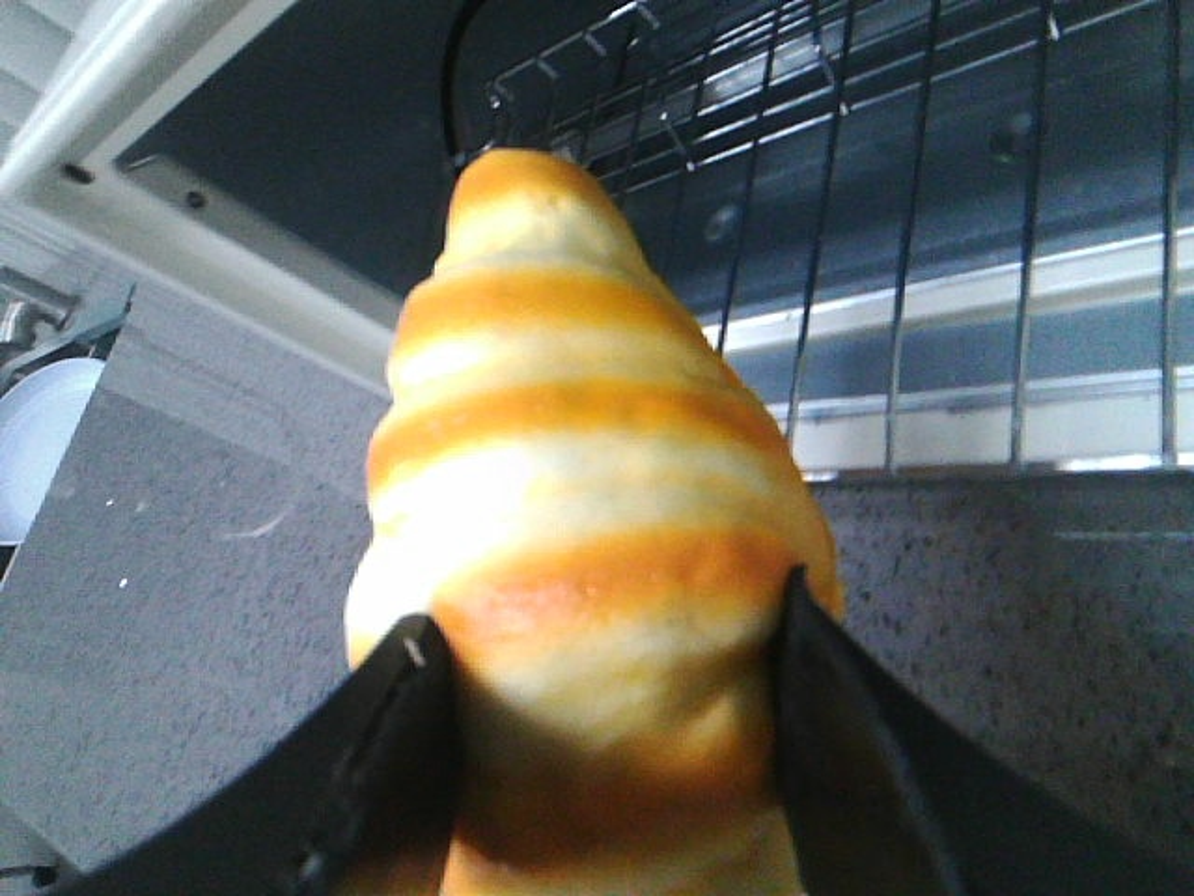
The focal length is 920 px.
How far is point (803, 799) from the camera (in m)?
0.101
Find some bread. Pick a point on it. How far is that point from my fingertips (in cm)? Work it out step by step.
Where the fingertips would meet: pixel (614, 678), depth ≈ 11.7 cm
Bread: pixel (590, 503), depth ≈ 10.1 cm
Forward = object depth - fingertip depth = 10.1 - 11.7 = -1.6 cm
Right of the fingertips ≈ -0.3 cm
Down from the fingertips ≈ -2.3 cm
Distance = √(forward² + right² + down²) = √((-1.6)² + (-0.3)² + (-2.3)²) = 2.8 cm
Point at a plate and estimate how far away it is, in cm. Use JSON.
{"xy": [43, 406], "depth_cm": 96.7}
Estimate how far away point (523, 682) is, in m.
0.096
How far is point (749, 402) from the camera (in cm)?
12.4
